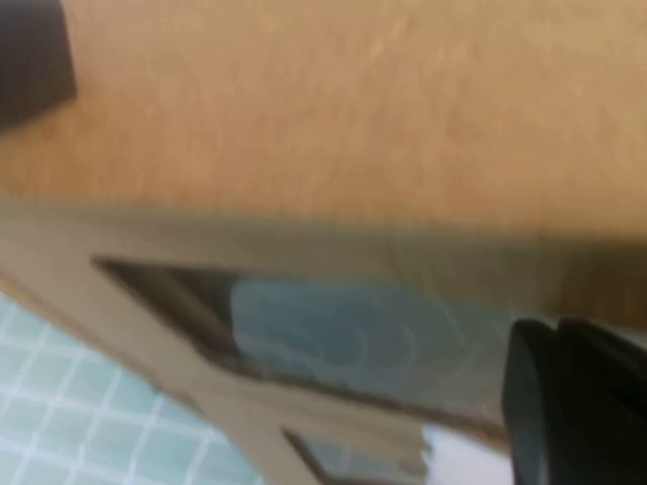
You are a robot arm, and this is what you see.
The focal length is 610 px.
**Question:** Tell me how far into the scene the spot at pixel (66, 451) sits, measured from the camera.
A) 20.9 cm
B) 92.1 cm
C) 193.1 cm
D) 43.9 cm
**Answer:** D

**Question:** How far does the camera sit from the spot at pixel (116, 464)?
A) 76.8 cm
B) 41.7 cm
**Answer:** B

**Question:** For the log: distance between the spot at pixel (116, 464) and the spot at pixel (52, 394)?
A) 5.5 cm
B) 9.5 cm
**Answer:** B

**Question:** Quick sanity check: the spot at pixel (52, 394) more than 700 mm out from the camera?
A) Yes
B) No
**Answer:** B

